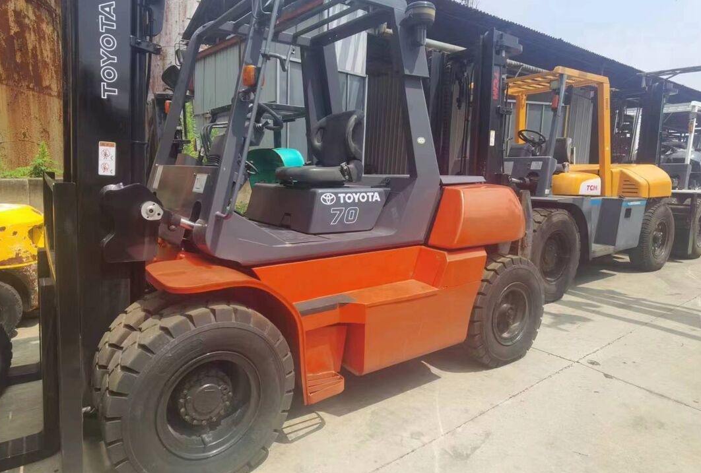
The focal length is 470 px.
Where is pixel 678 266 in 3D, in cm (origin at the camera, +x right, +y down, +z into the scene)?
(587, 52, 892)

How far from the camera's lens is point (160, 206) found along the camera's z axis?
2.43m

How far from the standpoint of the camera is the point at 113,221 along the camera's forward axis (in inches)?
94.9

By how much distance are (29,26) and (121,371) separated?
9.73 meters

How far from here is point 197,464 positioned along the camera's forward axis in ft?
8.04

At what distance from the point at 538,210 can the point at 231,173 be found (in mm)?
4711

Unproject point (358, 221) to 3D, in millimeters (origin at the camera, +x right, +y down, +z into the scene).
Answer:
(55, -110, 3393)

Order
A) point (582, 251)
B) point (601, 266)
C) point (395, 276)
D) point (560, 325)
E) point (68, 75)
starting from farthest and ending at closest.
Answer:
point (601, 266) > point (582, 251) > point (560, 325) > point (395, 276) > point (68, 75)

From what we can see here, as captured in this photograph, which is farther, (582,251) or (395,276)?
(582,251)

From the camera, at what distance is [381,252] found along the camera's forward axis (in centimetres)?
341

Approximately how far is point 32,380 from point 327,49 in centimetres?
356

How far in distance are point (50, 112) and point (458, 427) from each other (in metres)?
10.3

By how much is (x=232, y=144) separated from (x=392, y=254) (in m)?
1.43

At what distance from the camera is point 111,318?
2.59m

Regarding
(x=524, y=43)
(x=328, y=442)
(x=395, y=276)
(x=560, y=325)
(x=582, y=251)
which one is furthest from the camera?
(x=524, y=43)

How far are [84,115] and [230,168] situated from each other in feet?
2.59

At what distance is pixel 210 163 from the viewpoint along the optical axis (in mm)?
3325

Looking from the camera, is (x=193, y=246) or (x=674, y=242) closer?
(x=193, y=246)

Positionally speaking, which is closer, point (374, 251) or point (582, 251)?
point (374, 251)

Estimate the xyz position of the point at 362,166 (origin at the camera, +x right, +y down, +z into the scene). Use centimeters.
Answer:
(9, -52, 353)

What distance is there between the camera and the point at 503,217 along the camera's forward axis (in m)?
4.00

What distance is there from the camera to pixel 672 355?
15.4ft

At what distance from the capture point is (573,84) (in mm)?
7033
